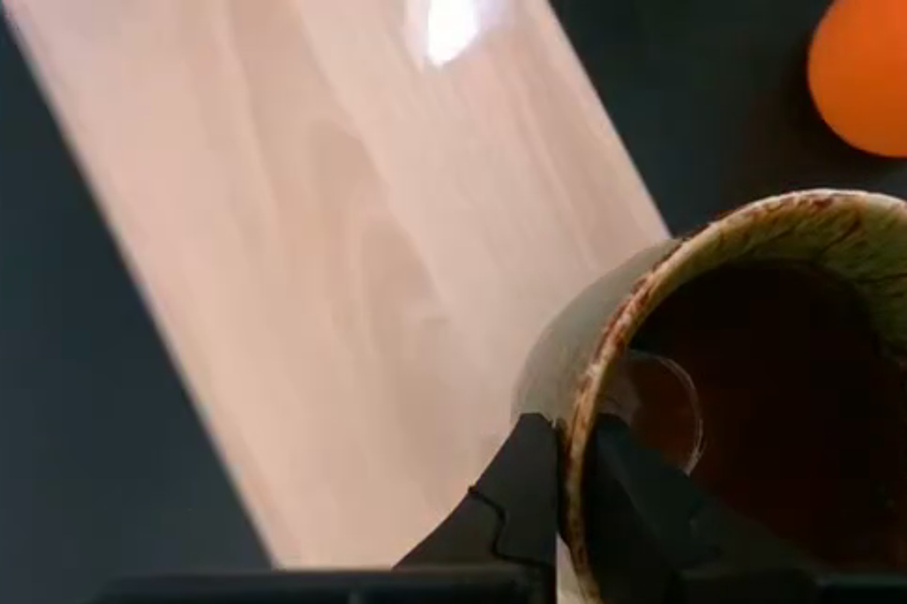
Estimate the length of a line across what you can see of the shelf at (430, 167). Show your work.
Physical size ~ 20.9 cm
Edges: (149, 305), (592, 88)
Size in the image = sqrt((592 - 149)**2 + (305 - 88)**2) = 493 px
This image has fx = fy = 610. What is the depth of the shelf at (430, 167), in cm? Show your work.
Depth = focal length * physical size / size in the image = 610 * 20.9 / 493 = 25.9 cm
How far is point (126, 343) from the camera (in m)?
0.249
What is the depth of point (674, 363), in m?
0.195
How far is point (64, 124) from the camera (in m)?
0.254
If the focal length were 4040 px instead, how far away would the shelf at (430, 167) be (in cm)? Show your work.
Depth = focal length * physical size / size in the image = 4040 * 20.9 / 493 = 171.3 cm
